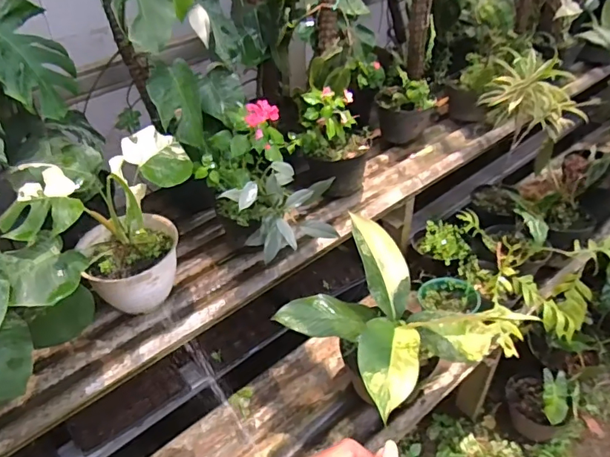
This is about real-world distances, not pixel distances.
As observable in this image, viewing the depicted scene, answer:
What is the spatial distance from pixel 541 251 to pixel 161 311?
1040mm

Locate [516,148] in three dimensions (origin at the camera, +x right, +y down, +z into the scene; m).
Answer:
(0.648, -0.247, 1.545)

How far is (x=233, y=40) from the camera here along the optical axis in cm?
115.1

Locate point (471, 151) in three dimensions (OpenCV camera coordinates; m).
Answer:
(0.530, -0.248, 1.601)

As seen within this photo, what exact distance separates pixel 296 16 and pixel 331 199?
1.550 ft

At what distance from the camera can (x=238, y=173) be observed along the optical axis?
41.62 inches

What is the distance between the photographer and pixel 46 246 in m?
0.781

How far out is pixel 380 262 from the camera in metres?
1.024

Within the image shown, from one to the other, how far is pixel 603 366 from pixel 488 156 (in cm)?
85.8

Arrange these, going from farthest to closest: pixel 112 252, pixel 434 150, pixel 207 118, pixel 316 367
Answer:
pixel 434 150, pixel 316 367, pixel 207 118, pixel 112 252

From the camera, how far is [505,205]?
1661 mm

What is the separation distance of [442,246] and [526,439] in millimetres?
674

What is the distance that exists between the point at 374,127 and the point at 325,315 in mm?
805

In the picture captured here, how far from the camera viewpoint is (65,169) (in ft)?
2.796

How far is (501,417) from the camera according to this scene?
1.598 metres

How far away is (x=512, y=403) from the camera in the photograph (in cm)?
161.1

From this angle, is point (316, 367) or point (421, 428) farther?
point (421, 428)

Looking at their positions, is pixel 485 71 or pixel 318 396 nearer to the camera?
pixel 318 396

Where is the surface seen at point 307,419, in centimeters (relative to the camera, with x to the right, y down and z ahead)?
(0.5, 45.9, 116.5)

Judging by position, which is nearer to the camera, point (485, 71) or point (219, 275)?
point (219, 275)

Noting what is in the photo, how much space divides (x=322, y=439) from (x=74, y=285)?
699mm

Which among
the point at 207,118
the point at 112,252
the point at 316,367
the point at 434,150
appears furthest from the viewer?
the point at 434,150

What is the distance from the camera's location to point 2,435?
0.817 metres
